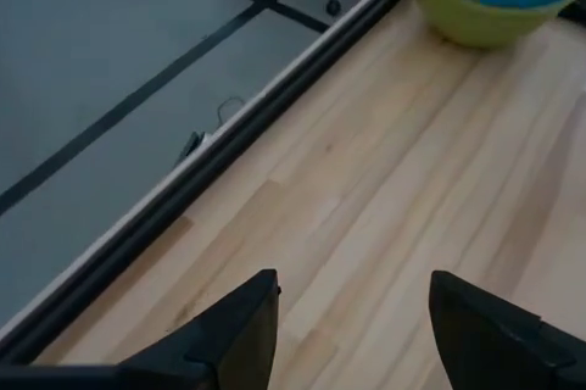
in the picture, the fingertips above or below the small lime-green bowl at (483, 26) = below
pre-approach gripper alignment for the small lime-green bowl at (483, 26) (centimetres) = right: 15.4, then up: 11.0
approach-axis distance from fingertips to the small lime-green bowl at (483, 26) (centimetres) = 36.7
